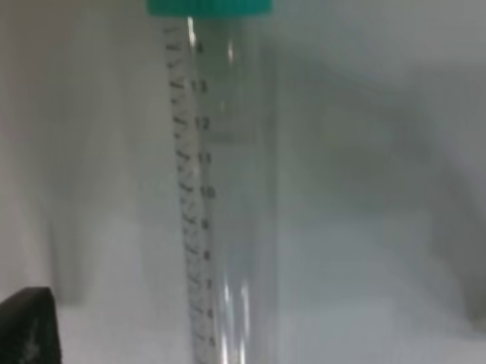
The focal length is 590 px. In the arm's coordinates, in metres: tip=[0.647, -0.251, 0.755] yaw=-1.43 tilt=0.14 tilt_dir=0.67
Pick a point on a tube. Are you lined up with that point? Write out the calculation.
Tube: at (225, 226)
Spot straight below the gripper: (273, 302)
Gap right in the picture ≈ -0.011 m
Gap up in the picture ≈ 0.018 m
Picture right, in the arm's axes = (cos(yaw), sin(yaw)) = (cos(-1.43), sin(-1.43)) = (0.140, -0.990)
Picture up, in the arm's axes = (-sin(yaw), cos(yaw)) = (0.990, 0.140)
Move = gap right × picture right + gap up × picture up = -0.011 × (0.140, -0.990) + 0.018 × (0.990, 0.140) = (0.016, 0.013) m
New position = tip + move = (0.647, -0.251) + (0.016, 0.013) = (0.663, -0.238) m
Distance to move = √(0.016² + 0.013²) = 0.021 m
Lined up (within 0.02 m)? 0.021 ≥ 0.02, so no
